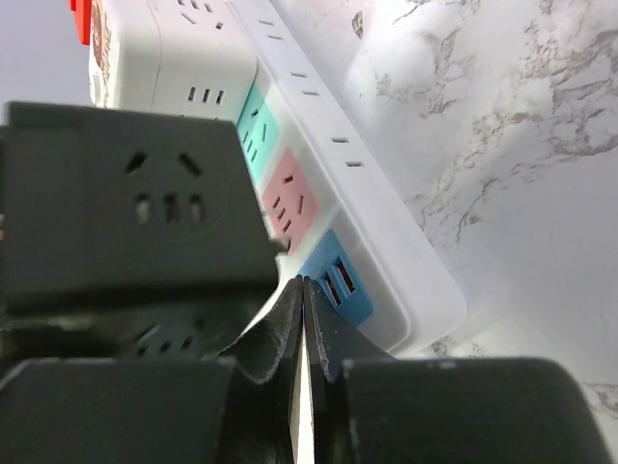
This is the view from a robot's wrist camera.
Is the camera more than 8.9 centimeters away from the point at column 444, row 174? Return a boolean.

True

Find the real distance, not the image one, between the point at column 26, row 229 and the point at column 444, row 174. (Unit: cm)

11.9

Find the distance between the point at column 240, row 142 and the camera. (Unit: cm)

11.6

